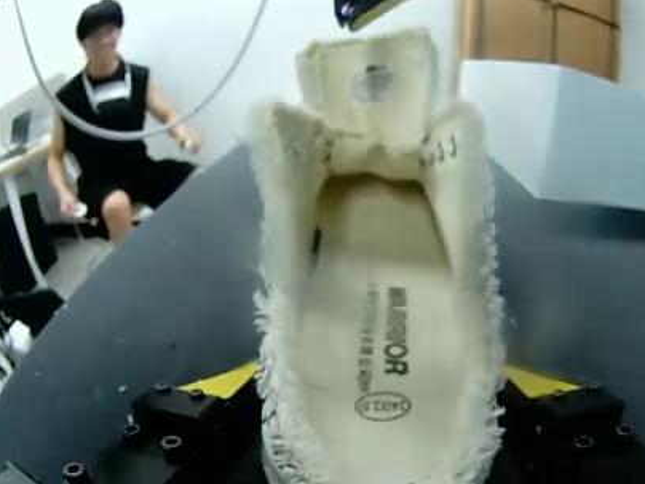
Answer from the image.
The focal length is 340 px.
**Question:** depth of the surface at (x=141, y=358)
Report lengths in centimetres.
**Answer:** about 14.6 centimetres

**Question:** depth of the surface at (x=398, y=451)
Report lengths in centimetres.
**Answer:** about 7.9 centimetres

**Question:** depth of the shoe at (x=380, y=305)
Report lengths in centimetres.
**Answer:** about 11.5 centimetres

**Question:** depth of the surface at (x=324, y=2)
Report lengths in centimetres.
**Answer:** about 122.1 centimetres

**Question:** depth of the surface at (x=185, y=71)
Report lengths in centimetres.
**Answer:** about 144.2 centimetres

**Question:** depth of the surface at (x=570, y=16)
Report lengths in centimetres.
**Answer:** about 91.7 centimetres

